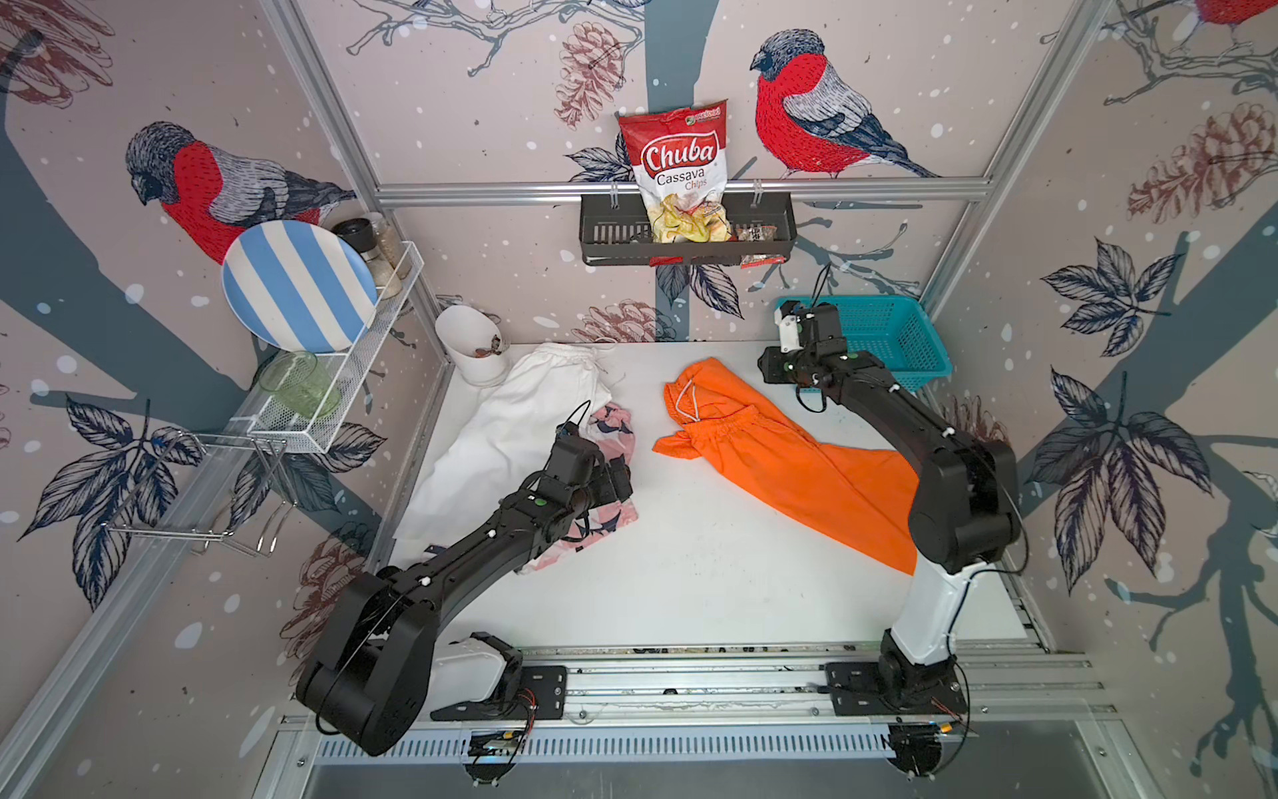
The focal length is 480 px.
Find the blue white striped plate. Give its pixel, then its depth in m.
(298, 285), 0.732 m
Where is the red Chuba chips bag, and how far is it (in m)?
(677, 156), 0.810 m
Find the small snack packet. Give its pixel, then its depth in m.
(747, 232), 0.924 m
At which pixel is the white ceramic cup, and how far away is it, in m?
(474, 343), 1.132 m
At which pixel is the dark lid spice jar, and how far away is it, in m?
(362, 233), 0.804 m
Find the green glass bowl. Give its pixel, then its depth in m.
(296, 378), 0.704 m
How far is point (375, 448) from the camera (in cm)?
98.4
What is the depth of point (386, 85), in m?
0.819
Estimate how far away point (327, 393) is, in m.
0.672
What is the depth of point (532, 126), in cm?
88.3
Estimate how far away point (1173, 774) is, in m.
0.657
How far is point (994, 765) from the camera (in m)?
0.696
